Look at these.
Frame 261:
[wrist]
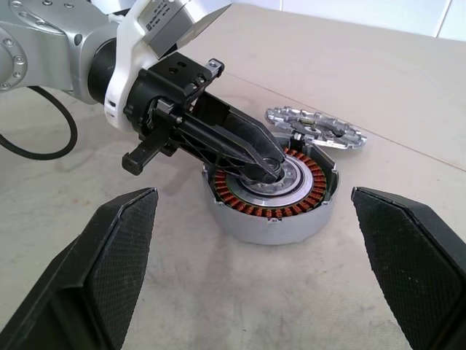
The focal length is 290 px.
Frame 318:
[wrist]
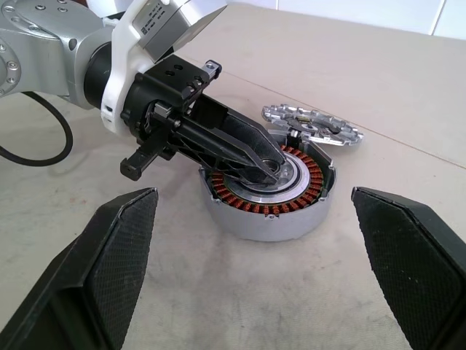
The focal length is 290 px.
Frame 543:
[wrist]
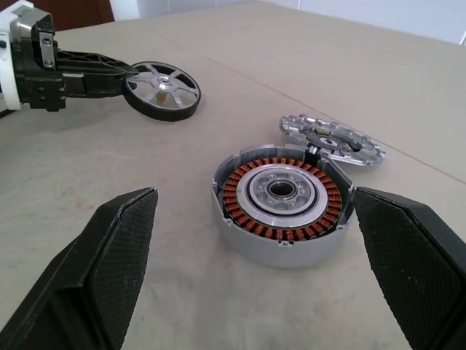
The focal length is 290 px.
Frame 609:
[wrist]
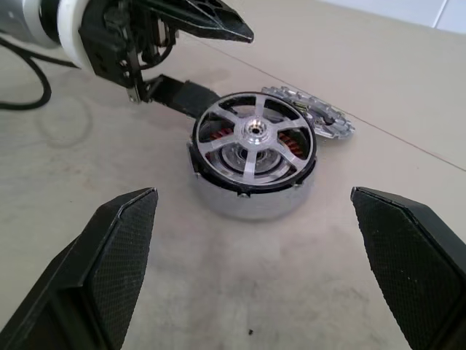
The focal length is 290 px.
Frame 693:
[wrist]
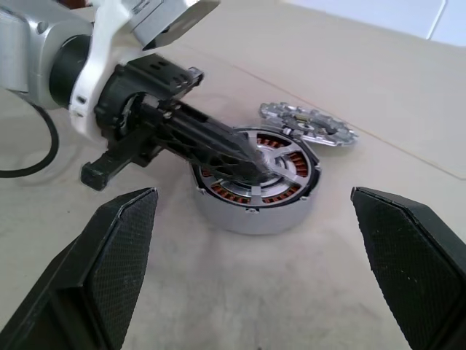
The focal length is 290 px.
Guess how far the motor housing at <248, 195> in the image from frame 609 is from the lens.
~177 mm
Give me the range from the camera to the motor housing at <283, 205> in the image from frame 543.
~179 mm
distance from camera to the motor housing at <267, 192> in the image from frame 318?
~183 mm
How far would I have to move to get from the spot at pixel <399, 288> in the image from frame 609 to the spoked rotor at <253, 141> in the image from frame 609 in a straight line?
~132 mm
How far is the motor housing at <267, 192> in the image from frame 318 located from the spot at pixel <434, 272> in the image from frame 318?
~123 mm
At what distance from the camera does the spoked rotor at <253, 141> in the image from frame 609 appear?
~191 mm
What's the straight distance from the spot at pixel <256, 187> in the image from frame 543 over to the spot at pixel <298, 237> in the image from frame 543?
~43 mm
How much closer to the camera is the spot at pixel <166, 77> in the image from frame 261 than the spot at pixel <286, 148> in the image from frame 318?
54 mm
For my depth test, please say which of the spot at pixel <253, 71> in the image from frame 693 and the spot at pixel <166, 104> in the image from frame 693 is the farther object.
the spot at pixel <253, 71> in the image from frame 693
